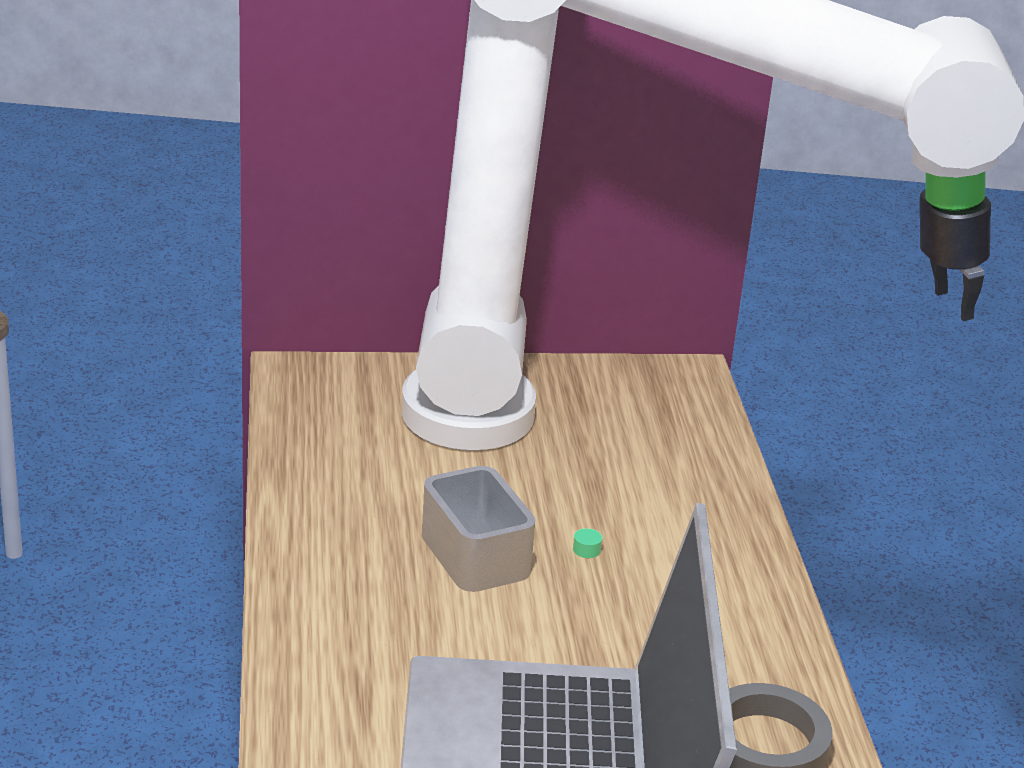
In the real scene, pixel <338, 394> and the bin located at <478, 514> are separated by 0.9 feet, point to point.
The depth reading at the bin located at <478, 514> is 6.1 feet.
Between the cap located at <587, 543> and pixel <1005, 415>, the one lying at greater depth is pixel <1005, 415>.
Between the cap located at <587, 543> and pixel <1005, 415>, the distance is 7.5 feet.
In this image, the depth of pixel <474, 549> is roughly 5.8 feet.
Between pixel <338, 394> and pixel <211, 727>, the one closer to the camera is pixel <338, 394>.
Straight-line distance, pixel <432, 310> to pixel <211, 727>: 4.0 feet.
